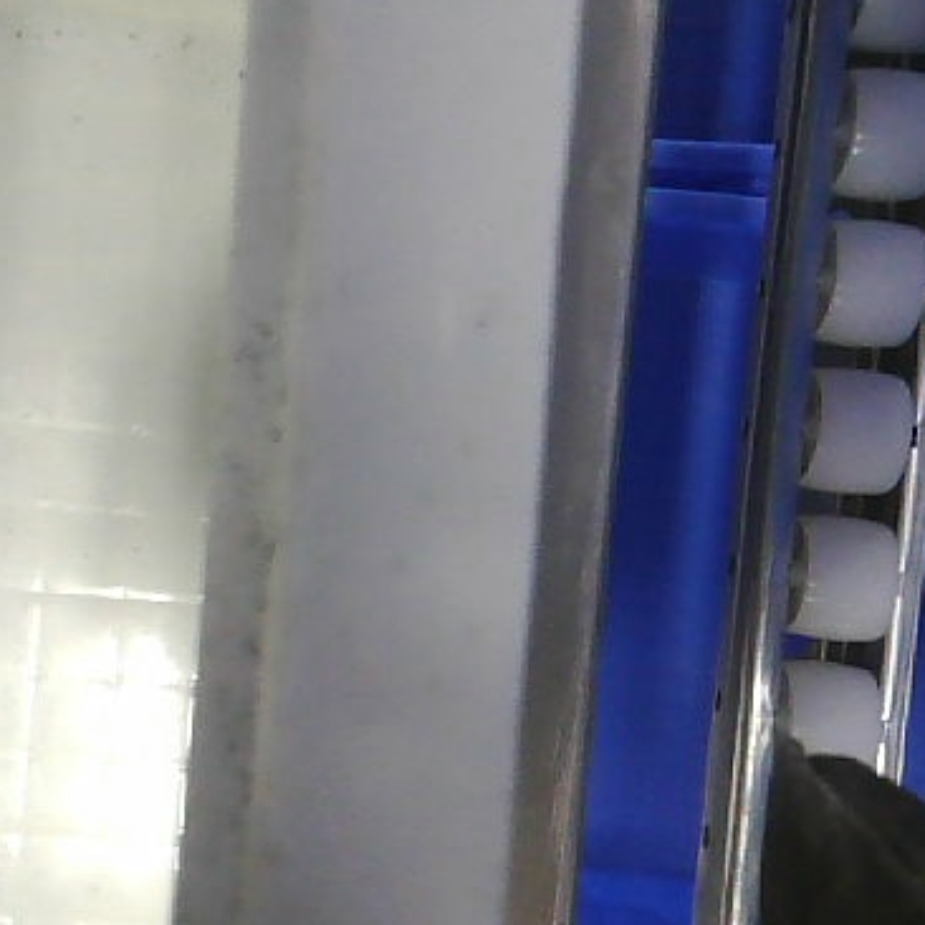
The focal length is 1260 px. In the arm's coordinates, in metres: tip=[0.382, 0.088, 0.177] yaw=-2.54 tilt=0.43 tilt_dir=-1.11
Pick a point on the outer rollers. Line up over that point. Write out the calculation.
Outer rollers: at (860, 289)
Going straight down, the gripper lands at: (395, 832)
Error right in the image ≈ 0.126 m
Error up in the image ≈ 0.099 m
Image right, in the arm's axes = (cos(yaw), sin(yaw)) = (cos(-2.54), sin(-2.54)) = (-0.824, -0.566)
Image up, in the arm's axes = (-sin(yaw), cos(yaw)) = (0.566, -0.824)
Move = error right × image right + error up × image up = 0.126 × (-0.824, -0.566) + 0.099 × (0.566, -0.824) = (-0.048, -0.153) m
New position = tip + move = (0.382, 0.088) + (-0.048, -0.153) = (0.334, -0.065) m
Distance to move = √((-0.048)² + (-0.153)²) = 0.160 m
Lined up to begin with (within 0.02 m)? 0.160 ≥ 0.02, so no
